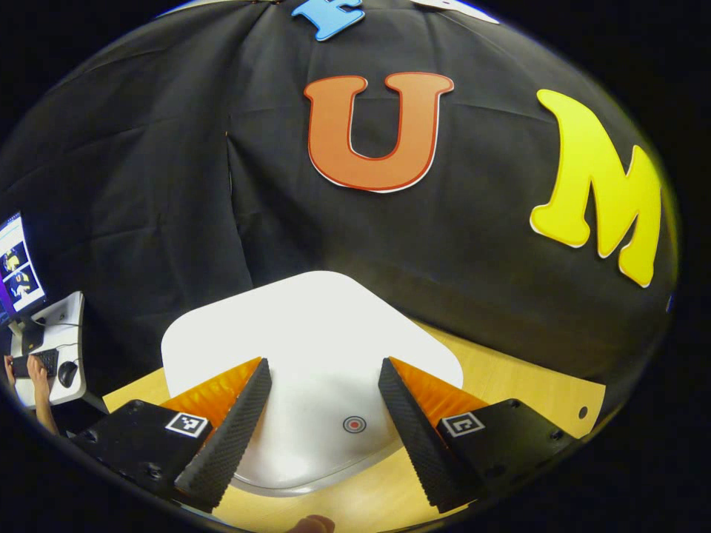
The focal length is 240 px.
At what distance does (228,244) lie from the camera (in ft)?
2.142

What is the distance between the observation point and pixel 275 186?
518mm

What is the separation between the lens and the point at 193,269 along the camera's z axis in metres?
0.619

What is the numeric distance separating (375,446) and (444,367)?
0.080 metres

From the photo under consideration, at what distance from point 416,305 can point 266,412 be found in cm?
43.1

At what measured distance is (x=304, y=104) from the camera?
39.1 cm

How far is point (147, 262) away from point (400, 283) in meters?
0.710

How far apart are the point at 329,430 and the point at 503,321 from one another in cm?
41.8

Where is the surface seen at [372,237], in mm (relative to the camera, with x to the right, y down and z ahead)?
(34, -62, 451)

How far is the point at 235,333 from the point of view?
156 mm

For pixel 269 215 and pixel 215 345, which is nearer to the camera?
pixel 215 345

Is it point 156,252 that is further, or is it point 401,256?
point 156,252

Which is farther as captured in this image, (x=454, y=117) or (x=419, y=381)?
(x=454, y=117)

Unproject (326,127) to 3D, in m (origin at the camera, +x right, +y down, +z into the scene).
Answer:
(-0.050, -0.315, 0.395)

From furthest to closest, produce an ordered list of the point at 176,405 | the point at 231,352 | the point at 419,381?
1. the point at 231,352
2. the point at 419,381
3. the point at 176,405

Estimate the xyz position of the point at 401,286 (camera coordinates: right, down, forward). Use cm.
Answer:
(9.3, 4.5, 47.6)

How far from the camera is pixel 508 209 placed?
0.989 ft

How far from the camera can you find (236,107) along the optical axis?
1.471 feet

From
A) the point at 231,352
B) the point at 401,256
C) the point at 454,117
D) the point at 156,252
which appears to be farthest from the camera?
the point at 156,252

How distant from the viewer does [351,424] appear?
0.110 m

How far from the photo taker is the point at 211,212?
0.583 meters

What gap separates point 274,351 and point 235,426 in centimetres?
8.2

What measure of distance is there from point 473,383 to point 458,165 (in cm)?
46.2
